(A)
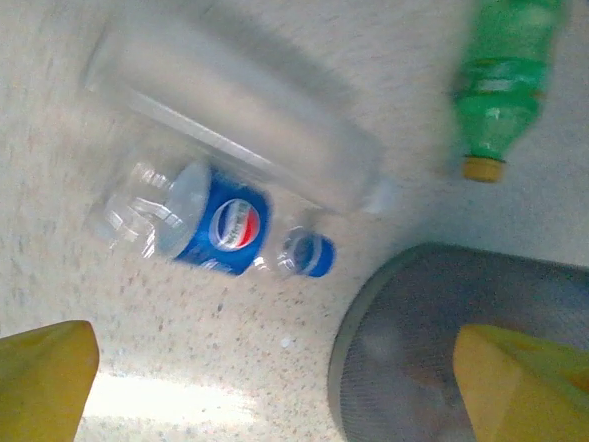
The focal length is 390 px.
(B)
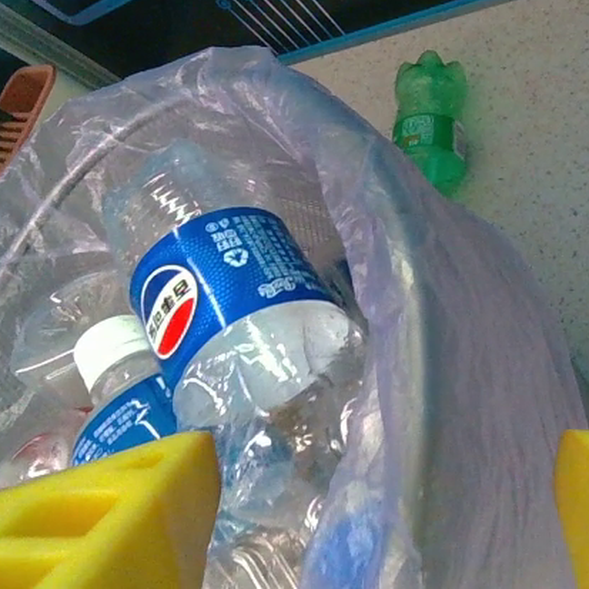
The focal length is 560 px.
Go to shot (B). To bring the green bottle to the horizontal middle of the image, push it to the left.
